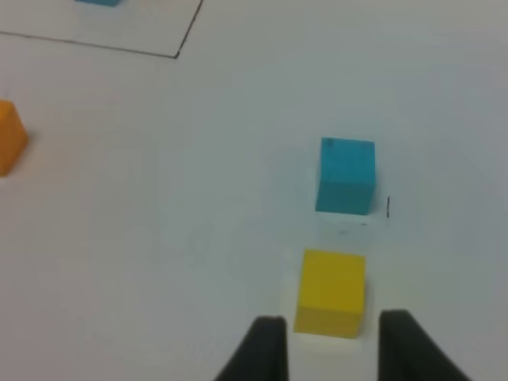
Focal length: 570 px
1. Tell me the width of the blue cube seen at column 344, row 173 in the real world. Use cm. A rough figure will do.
4 centimeters
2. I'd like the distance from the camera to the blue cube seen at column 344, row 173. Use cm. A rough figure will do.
41 centimeters
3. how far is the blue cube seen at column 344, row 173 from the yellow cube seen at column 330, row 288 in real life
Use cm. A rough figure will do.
9 centimeters
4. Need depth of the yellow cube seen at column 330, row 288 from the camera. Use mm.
357 millimeters
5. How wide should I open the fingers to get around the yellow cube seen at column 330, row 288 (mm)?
40 millimeters
